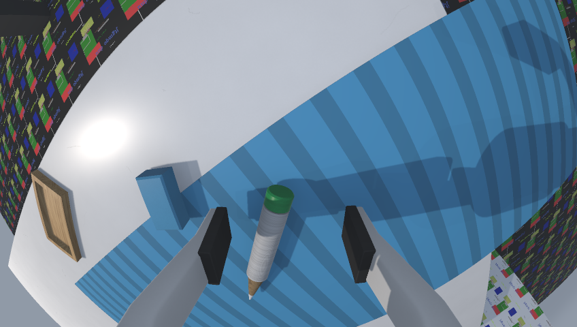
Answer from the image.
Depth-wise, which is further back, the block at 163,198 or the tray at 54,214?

tray

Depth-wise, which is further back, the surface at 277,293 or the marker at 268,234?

surface at 277,293

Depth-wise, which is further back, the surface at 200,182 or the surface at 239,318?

surface at 239,318

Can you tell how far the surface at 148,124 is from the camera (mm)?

138

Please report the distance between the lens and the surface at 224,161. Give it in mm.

144

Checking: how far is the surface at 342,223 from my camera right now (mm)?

157

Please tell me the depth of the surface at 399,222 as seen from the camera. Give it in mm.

156

